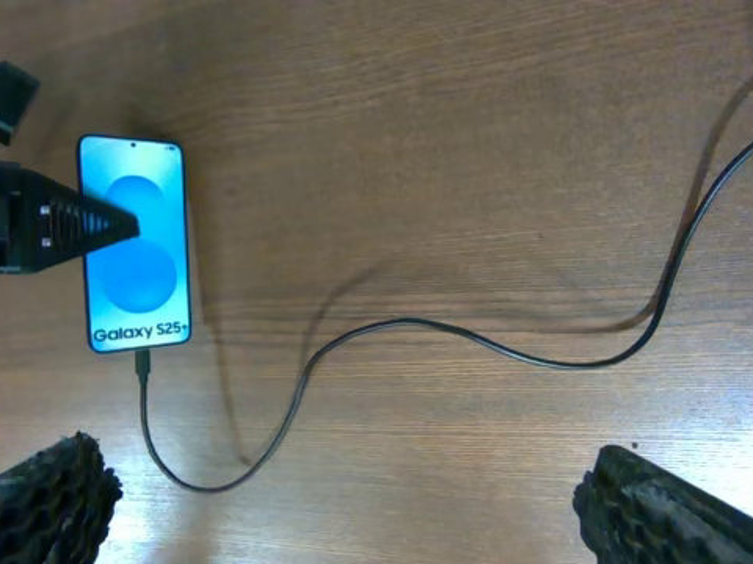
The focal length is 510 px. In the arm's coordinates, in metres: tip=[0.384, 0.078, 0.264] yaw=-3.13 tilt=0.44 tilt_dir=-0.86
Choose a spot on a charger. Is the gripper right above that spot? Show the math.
Charger: pixel (414, 323)
Going straight down, the gripper lands at: (468, 296)
Error right in the image: about -0.037 m
Error up in the image: about -0.022 m
Image right, in the arm's axes = (cos(yaw), sin(yaw)) = (cos(-3.13), sin(-3.13)) = (-1.000, -0.012)
Image up, in the arm's axes = (-sin(yaw), cos(yaw)) = (0.012, -1.000)
Move = error right * image right + error up * image up = -0.037 * (-1.000, -0.012) + (-0.022) * (0.012, -1.000) = (0.037, 0.022) m
New position = tip + move = (0.384, 0.078) + (0.037, 0.022) = (0.421, 0.100) m
Length of the move = sqrt(0.037^2 + 0.022^2) = 0.043 m
Lined up (within 0.02 m)? 0.043 >= 0.02, so no
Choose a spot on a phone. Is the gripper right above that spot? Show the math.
Phone: pixel (145, 274)
Going straight down, the gripper lands at: (468, 296)
Error right in the image: about -0.236 m
Error up in the image: about 0.011 m
Image right, in the arm's axes = (cos(yaw), sin(yaw)) = (cos(-3.13), sin(-3.13)) = (-1.000, -0.012)
Image up, in the arm's axes = (-sin(yaw), cos(yaw)) = (0.012, -1.000)
Move = error right * image right + error up * image up = -0.236 * (-1.000, -0.012) + 0.011 * (0.012, -1.000) = (0.236, -0.008) m
New position = tip + move = (0.384, 0.078) + (0.236, -0.008) = (0.620, 0.070) m
Length of the move = sqrt(0.236^2 + (-0.008)^2) = 0.236 m
Lined up (within 0.02 m)? 0.236 >= 0.02, so no
